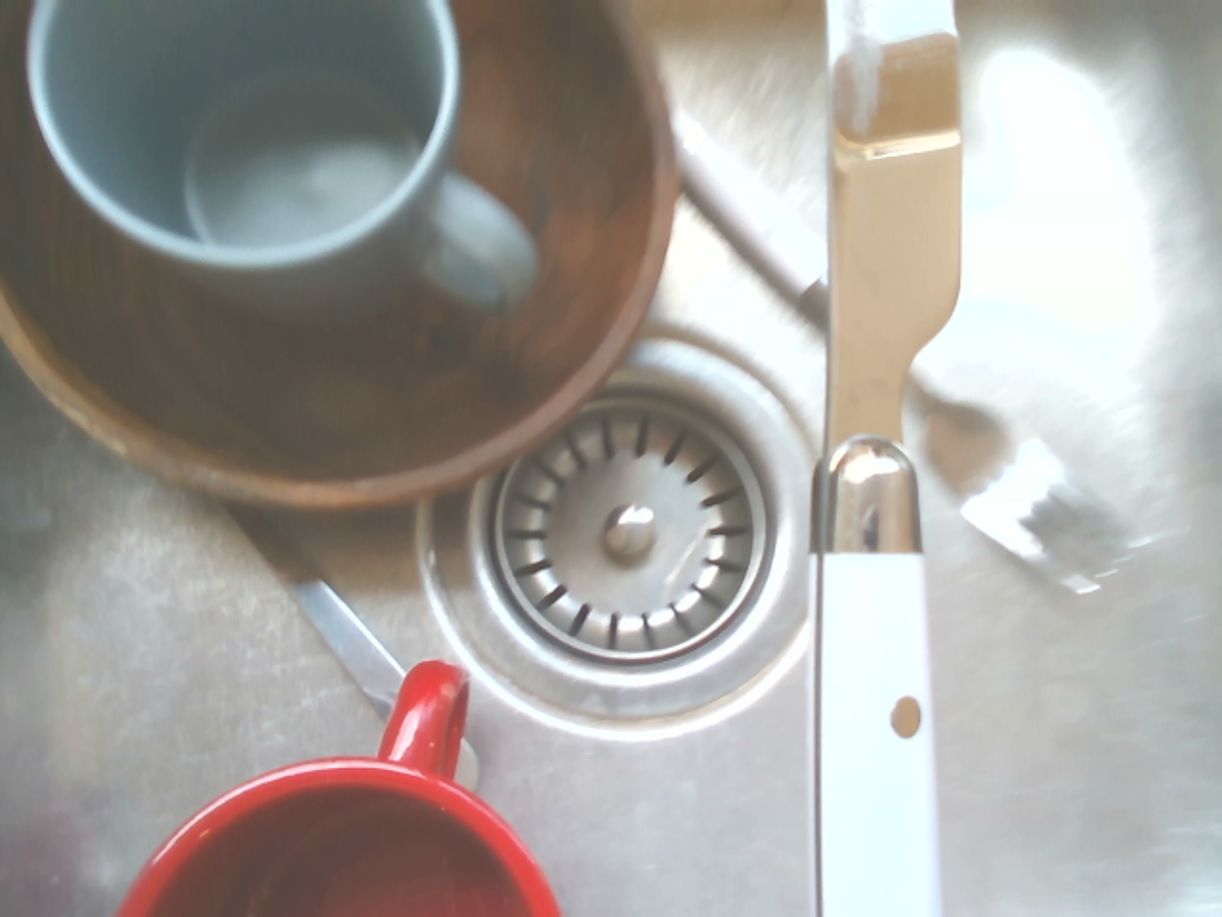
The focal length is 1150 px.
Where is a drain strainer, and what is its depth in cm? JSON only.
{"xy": [631, 530], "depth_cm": 33.9}
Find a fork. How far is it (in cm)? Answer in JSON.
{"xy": [1020, 495], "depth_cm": 32.9}
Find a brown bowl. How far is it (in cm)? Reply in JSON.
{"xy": [392, 409], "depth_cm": 31.5}
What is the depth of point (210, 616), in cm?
31.7
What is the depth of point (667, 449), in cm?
34.2
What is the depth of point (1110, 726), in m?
0.318
